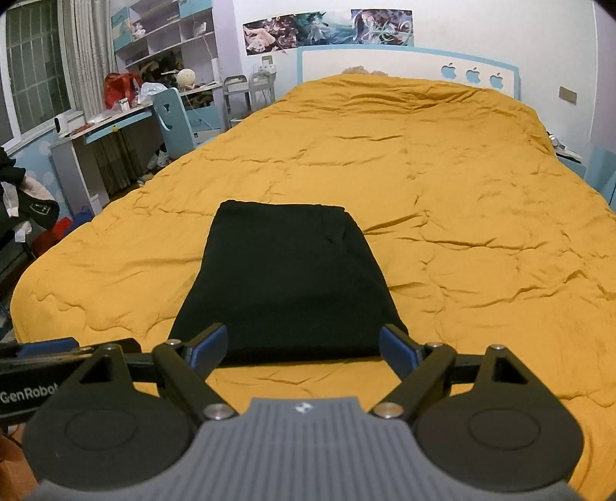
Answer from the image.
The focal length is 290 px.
distance camera point (94, 263)
(in mm)
~474 mm.

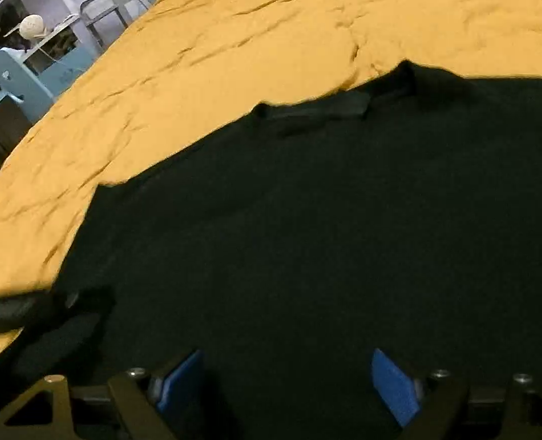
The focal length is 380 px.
distance camera point (142, 51)
(in mm)
~952 mm.

